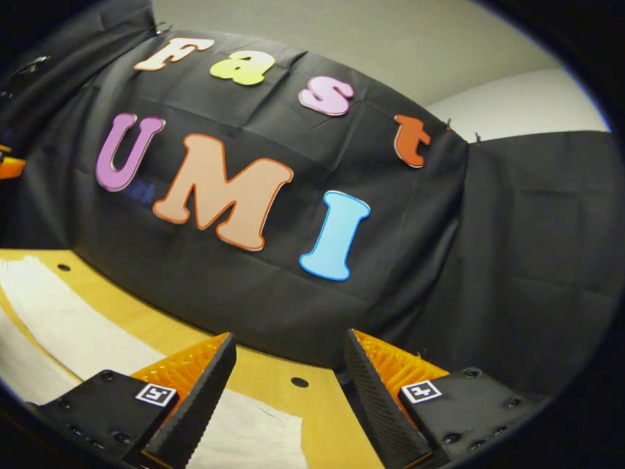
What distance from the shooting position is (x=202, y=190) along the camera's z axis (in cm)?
65.5

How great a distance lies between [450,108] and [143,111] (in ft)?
8.425

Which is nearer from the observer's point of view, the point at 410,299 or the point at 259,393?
the point at 259,393

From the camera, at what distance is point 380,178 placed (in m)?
0.807

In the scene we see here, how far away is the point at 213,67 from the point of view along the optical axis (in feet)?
2.037

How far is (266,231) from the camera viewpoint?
0.709 m

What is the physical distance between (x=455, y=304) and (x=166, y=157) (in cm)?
118.3

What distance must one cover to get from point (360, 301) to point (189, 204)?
65.9 cm

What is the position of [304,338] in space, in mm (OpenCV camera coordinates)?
(-19, 385, 691)

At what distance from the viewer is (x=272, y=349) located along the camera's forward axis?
0.680 m

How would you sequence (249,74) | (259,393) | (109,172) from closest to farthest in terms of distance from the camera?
1. (259,393)
2. (109,172)
3. (249,74)

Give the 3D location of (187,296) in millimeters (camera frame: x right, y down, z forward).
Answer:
(-403, 232, 648)

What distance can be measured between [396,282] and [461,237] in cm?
37.9

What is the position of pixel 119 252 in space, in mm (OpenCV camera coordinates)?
(-672, 70, 600)

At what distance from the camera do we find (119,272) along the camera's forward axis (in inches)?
23.93

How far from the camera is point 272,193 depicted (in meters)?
0.707

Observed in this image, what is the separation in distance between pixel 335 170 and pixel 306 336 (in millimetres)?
631

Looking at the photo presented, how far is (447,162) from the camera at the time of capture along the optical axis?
88.7 cm

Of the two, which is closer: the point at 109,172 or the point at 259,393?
the point at 259,393

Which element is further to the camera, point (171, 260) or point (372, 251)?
point (372, 251)

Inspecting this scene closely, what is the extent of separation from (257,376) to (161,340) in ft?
0.927

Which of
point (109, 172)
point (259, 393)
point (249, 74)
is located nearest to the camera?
point (259, 393)

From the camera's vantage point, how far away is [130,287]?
2.034 ft
